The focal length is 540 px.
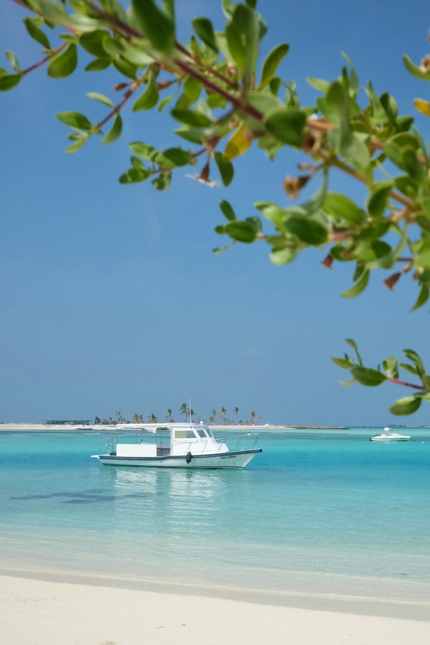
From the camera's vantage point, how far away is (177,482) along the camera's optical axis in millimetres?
28609

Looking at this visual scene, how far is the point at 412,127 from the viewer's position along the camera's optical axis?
32.3 inches

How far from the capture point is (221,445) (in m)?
33.1

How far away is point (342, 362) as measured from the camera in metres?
1.27

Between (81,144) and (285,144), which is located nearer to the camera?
(285,144)

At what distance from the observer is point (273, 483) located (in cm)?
2944

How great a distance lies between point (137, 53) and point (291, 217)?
325 mm

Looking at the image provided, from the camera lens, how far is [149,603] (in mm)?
9484

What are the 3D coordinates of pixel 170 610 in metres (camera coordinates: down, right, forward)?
(4.90, -0.75, 9.16)

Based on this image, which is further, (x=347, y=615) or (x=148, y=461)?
(x=148, y=461)

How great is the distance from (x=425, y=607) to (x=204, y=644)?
15.9 feet

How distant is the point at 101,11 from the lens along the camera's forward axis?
0.75 metres

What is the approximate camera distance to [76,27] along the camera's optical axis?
0.83m

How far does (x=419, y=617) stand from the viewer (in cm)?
940

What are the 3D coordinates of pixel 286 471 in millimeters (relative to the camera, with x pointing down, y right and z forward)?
(10502, 5031, 38031)

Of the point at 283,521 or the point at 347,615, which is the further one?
the point at 283,521

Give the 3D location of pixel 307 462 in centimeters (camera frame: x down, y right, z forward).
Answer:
(1211, 796, 4641)

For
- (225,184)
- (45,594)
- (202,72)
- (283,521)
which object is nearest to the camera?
(202,72)

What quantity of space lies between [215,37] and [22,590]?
1120cm

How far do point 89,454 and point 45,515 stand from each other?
34.8 meters

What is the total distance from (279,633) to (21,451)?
54.5 metres

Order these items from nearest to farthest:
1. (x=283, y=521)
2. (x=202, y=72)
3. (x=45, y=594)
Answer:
1. (x=202, y=72)
2. (x=45, y=594)
3. (x=283, y=521)

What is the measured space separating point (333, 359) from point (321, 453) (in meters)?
64.1
